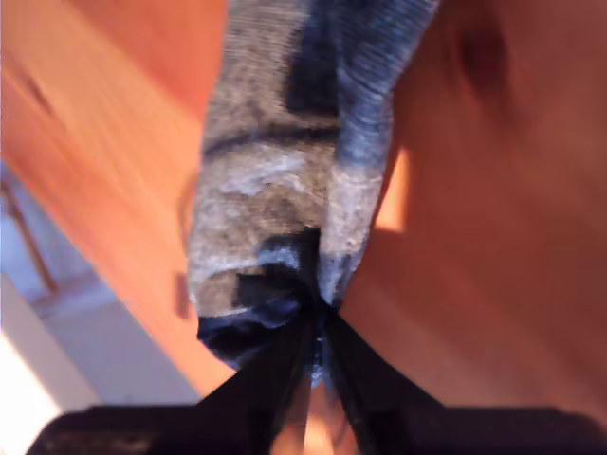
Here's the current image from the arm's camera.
(1) How much distance separates the camera from the surface at (545, 282)?
Solution: 4.0 inches
(2) what is distance of the surface at (307, 170) to the camera
Solution: 4.4 inches
(3) What distance separates the surface at (452, 326) from the surface at (374, 310)?
Solution: 0.9 inches
(4) which is nearer, the surface at (374, 310) or the surface at (512, 100)
Solution: The surface at (512, 100)
(5) I want to know how far the surface at (452, 326) is from the camera.
Solution: 4.5 inches
